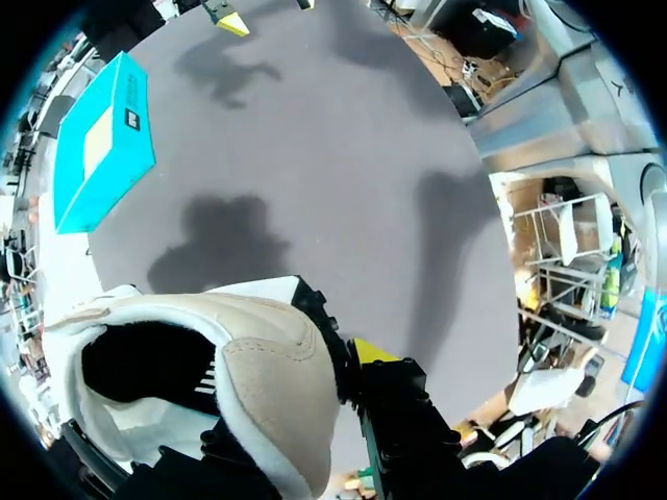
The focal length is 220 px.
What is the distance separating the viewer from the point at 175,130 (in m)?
0.32

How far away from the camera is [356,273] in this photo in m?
0.38

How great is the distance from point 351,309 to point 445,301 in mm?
198

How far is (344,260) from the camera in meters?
0.38

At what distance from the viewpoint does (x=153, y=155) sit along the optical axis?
314 mm

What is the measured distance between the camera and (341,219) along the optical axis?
36.8 centimetres

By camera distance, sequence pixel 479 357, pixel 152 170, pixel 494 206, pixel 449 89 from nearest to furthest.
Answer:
pixel 152 170 → pixel 494 206 → pixel 479 357 → pixel 449 89

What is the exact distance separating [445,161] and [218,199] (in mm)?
438

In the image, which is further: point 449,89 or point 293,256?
point 449,89

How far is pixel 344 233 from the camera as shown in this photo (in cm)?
37.1

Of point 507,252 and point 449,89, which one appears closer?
point 507,252

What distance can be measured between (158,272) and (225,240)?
176 mm

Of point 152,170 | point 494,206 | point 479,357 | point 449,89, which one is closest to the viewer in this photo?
point 152,170

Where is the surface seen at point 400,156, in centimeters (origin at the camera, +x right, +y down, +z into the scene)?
(12.7, -18.1, 36.5)

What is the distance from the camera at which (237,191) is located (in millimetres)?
346

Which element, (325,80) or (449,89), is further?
(449,89)

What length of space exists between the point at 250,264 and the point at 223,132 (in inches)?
10.01

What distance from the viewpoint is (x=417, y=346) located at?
1.337ft

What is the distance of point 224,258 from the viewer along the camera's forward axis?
0.36 m

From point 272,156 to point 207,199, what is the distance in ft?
0.46

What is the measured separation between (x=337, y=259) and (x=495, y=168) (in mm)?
749

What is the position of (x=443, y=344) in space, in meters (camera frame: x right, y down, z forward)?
(0.246, 0.198, 0.415)

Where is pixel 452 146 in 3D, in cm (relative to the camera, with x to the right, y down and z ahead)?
(25.3, -22.7, 37.1)
